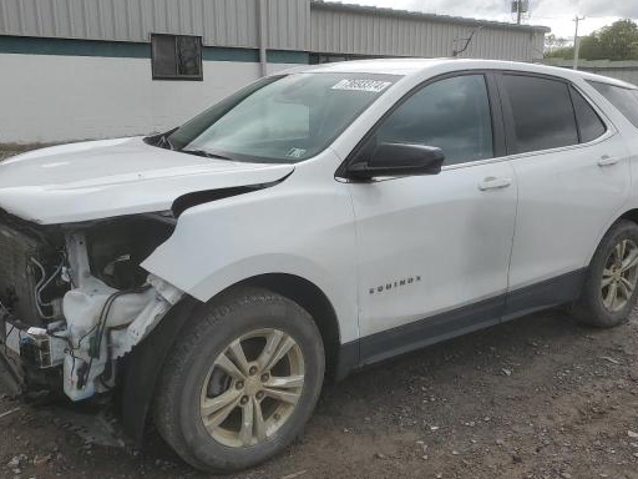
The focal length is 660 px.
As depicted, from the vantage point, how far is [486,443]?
3176 millimetres

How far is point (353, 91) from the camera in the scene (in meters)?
3.45

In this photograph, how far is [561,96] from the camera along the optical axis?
4.24 metres

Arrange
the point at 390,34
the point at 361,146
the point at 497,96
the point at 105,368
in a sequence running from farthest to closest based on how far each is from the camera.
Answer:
the point at 390,34
the point at 497,96
the point at 361,146
the point at 105,368

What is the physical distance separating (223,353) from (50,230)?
830mm

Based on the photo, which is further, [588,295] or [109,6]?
[109,6]

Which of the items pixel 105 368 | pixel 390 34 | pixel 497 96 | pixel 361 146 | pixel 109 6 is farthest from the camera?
pixel 390 34

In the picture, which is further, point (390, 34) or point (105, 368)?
point (390, 34)

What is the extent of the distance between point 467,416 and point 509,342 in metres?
1.16

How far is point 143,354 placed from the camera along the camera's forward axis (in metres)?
2.54

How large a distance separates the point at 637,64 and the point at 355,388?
26686 millimetres

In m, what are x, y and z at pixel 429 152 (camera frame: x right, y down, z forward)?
(0.49, -0.38, 2.91)

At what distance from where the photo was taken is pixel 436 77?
353 cm

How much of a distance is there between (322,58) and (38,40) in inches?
320

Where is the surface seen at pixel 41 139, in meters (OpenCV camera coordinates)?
(-5.60, -2.02, 13.25)

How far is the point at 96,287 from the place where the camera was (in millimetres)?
2554

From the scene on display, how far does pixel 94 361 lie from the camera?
2.50 m

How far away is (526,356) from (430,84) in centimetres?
190

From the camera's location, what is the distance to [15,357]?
8.76 ft

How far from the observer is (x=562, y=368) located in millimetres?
4071

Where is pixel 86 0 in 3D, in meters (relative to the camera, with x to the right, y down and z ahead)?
(-4.67, -4.79, 13.26)

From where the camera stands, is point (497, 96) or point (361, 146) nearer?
point (361, 146)

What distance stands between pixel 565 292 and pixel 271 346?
2254mm
